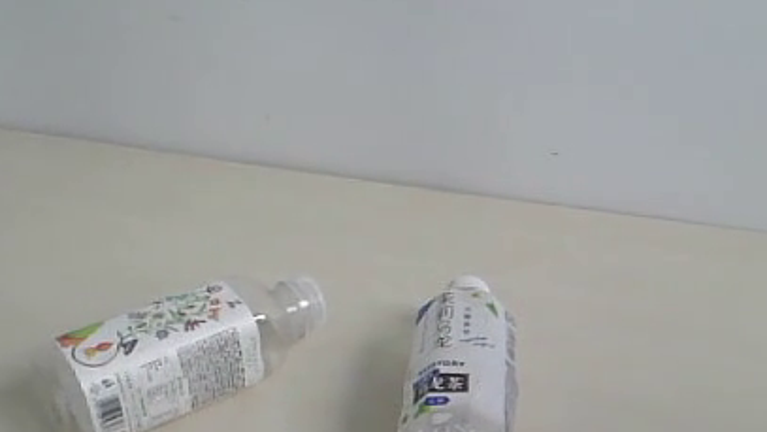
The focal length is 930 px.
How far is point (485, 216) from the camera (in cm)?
75.9
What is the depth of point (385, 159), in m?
0.802
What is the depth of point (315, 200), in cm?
79.4
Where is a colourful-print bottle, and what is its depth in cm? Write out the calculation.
Location: (130, 372)
Edges: (50, 403), (323, 301)
Span in pixels = sqrt((323 - 50)^2 + (403 - 301)^2) = 291 px
True span ≈ 18.4 cm
Distance from the camera = focal length * true span / span in pixels = 930 * 18.4 / 291 = 58.8 cm
